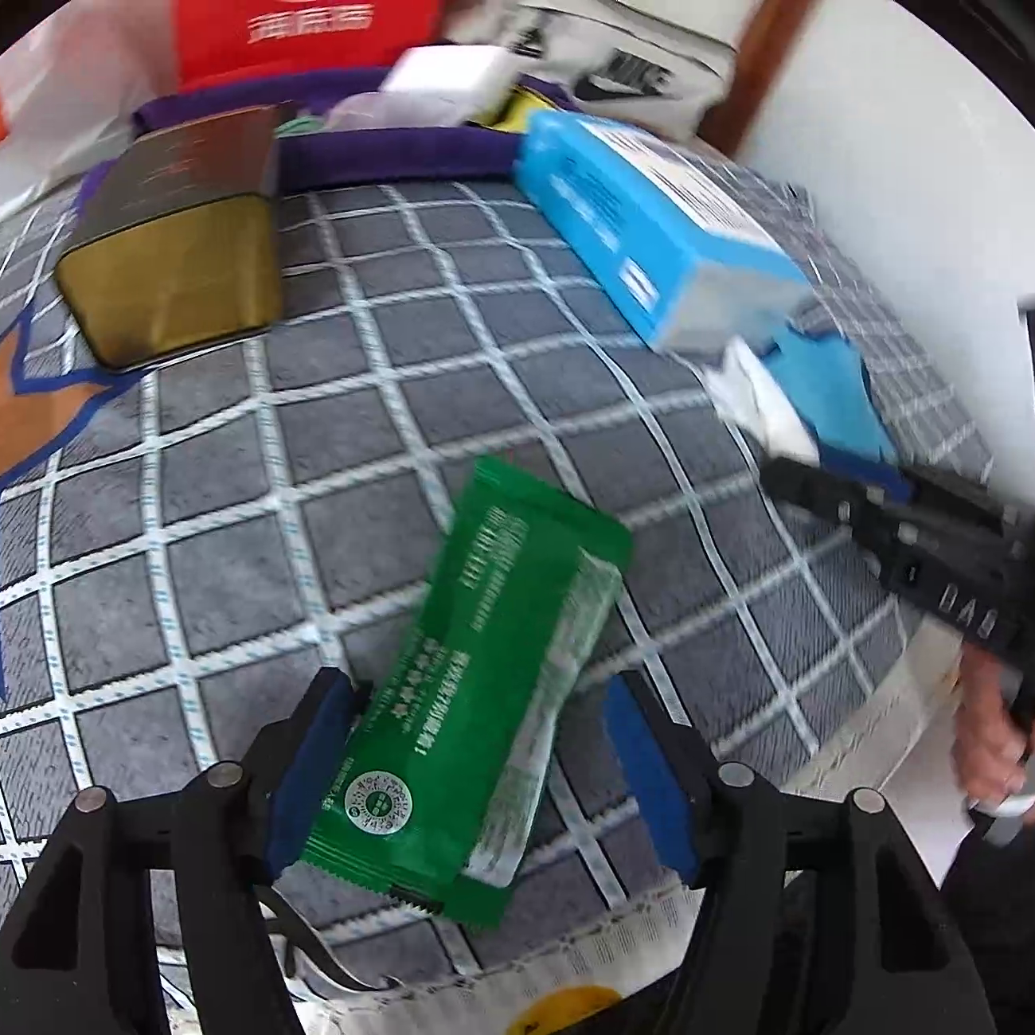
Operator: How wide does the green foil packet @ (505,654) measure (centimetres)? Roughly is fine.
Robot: 5 centimetres
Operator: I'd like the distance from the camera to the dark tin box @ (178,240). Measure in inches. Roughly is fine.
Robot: 4 inches
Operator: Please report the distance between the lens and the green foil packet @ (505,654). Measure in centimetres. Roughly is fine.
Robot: 13 centimetres
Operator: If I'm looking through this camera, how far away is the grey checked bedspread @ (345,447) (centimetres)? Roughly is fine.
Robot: 14 centimetres
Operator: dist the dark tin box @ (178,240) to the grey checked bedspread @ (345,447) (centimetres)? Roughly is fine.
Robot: 9 centimetres
